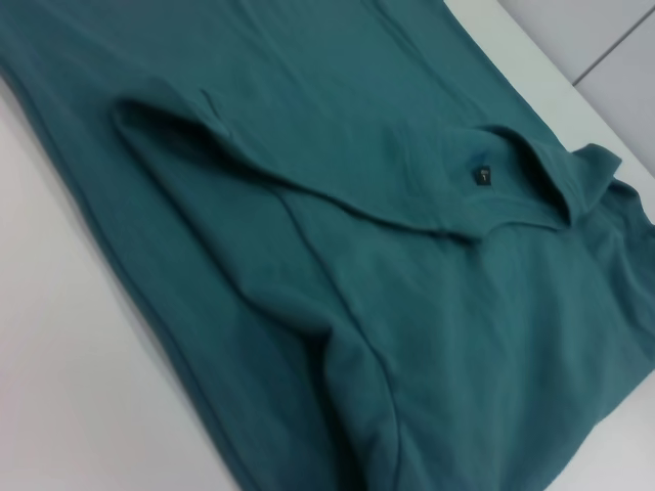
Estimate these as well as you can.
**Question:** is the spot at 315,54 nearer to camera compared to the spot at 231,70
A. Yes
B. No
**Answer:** B

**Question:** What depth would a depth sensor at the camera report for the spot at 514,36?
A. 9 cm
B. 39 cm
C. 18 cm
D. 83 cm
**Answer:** D

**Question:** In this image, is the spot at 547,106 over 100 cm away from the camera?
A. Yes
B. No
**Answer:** B

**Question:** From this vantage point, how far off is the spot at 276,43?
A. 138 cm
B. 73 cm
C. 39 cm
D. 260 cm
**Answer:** C

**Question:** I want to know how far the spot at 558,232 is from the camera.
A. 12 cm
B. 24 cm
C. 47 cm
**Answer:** C

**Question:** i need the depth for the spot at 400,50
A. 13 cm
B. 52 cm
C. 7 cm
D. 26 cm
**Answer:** B

